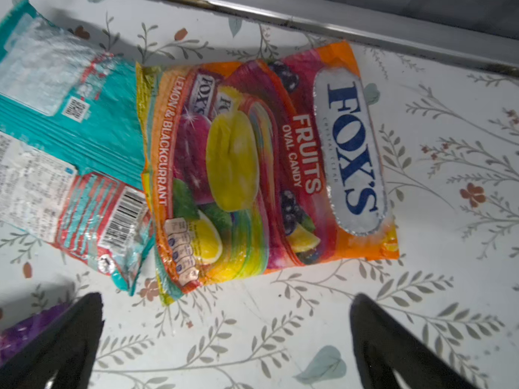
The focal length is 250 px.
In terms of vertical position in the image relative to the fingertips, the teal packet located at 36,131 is further up.
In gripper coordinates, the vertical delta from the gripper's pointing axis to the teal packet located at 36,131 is 4 cm up.
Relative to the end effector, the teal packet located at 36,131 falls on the left.
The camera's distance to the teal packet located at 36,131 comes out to 15 cm.
